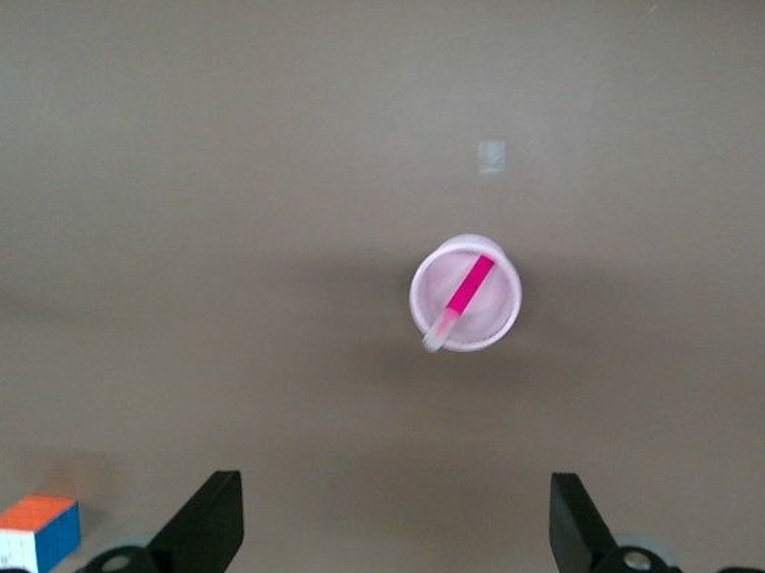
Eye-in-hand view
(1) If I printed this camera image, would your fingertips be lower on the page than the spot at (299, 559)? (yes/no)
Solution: no
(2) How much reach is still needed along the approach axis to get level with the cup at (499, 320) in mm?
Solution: 300
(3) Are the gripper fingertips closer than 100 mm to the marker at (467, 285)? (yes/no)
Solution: no
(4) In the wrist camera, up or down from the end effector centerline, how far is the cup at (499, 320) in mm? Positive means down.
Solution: -6
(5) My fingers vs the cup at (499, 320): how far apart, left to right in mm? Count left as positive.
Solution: -70
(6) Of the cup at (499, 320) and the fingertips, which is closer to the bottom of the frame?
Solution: the fingertips
